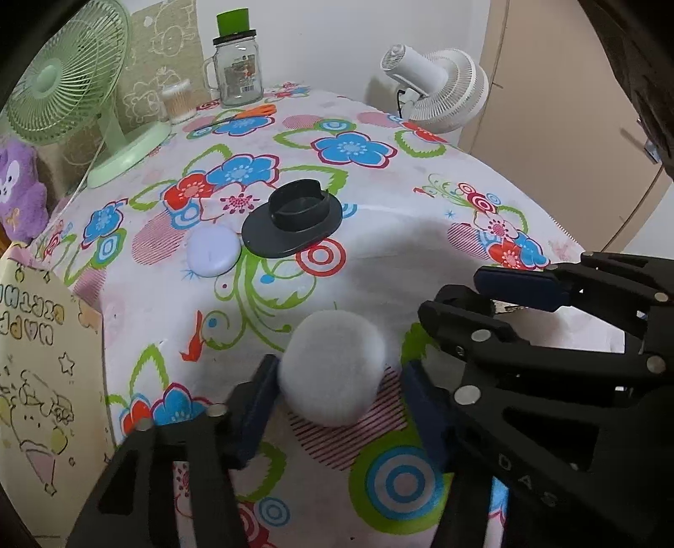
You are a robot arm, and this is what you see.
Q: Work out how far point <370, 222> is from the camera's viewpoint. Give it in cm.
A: 17.4
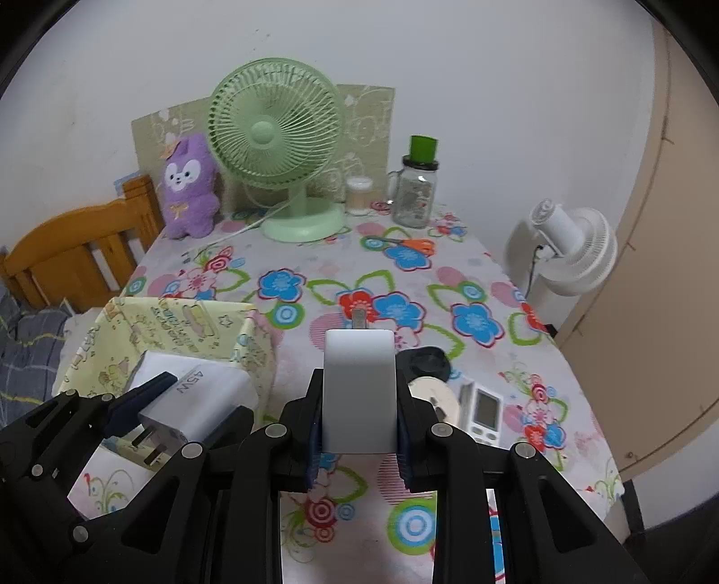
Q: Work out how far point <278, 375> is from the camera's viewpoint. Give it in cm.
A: 29.0
